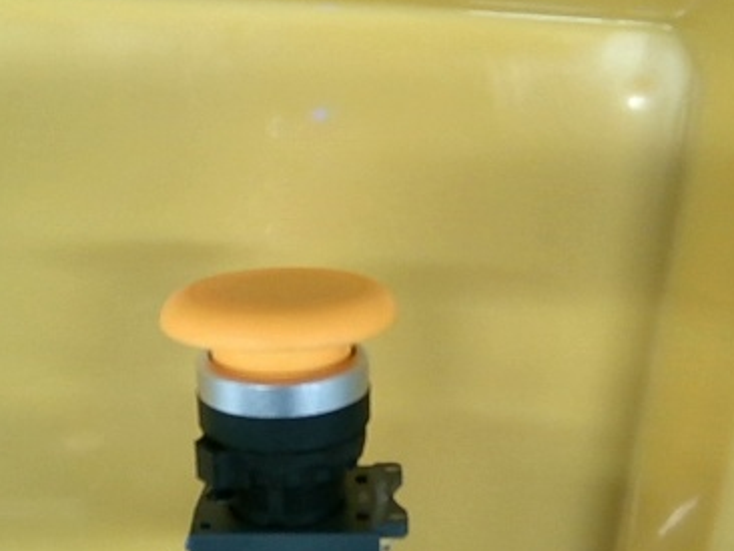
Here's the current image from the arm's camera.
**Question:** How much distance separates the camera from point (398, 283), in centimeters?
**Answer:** 18.8

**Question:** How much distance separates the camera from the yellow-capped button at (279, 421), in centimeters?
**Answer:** 12.6

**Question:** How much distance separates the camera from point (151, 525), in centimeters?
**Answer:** 20.2

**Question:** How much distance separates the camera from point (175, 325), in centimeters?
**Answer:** 13.0

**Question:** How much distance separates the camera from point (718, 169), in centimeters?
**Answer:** 17.7

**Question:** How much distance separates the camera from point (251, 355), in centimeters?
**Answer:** 12.8

